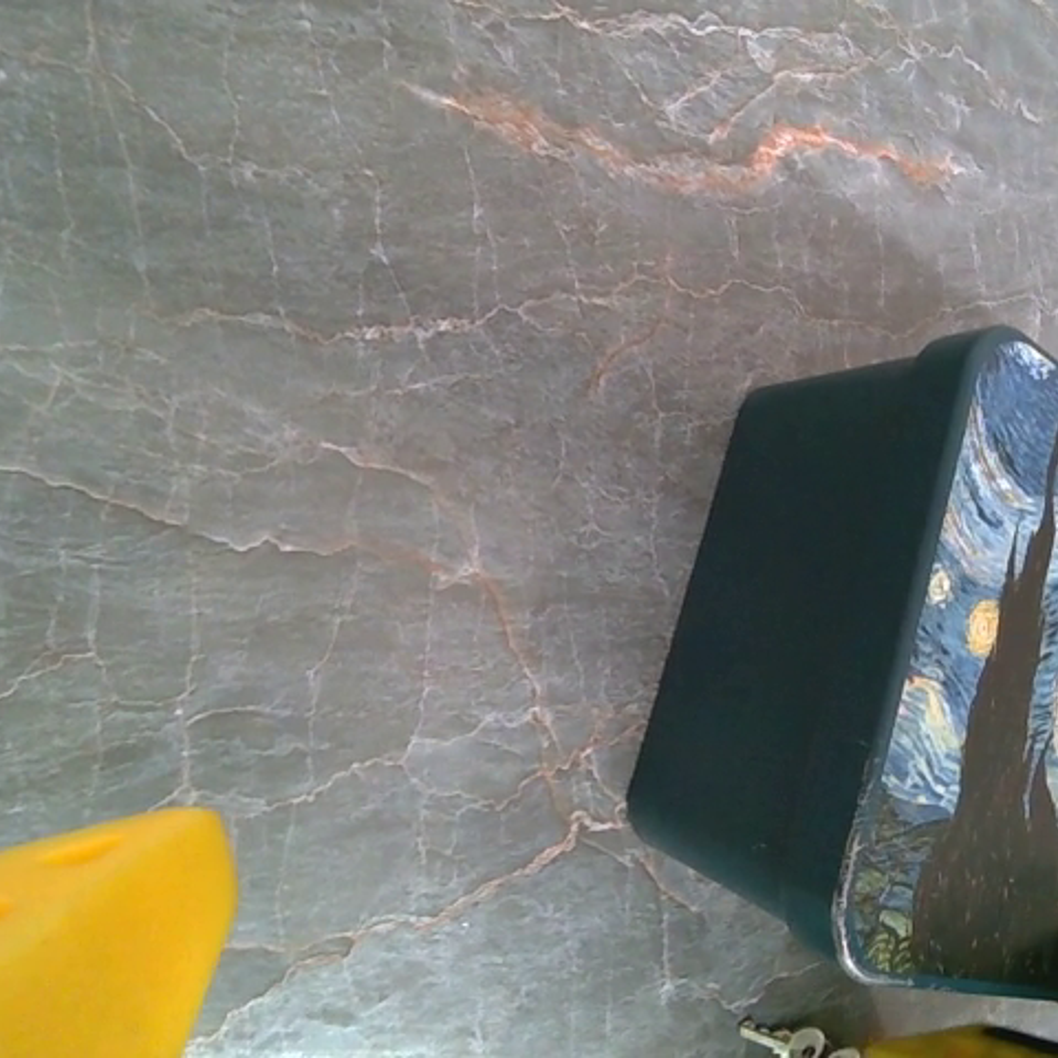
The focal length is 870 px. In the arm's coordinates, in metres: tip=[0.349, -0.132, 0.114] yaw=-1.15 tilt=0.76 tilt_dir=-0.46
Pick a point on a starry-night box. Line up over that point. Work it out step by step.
Starry-night box: pixel (838, 642)
Spot straight below the gripper: (371, 705)
Offset right in the picture: about 0.072 m
Offset up in the picture: about 0.013 m
Picture right, in the arm's axes = (cos(yaw), sin(yaw)) = (cos(-1.15), sin(-1.15)) = (0.408, -0.913)
Picture up, in the arm's axes = (-sin(yaw), cos(yaw)) = (0.913, 0.408)
Move = offset right * picture right + offset up * picture up = 0.072 * (0.408, -0.913) + 0.013 * (0.913, 0.408) = (0.041, -0.060) m
Goal = tip + move = (0.349, -0.132) + (0.041, -0.060) = (0.390, -0.192) m
Distance to move = sqrt(0.041^2 + (-0.060)^2) = 0.073 m
Lined up to begin with (within 0.02 m)? 0.073 >= 0.02, so no
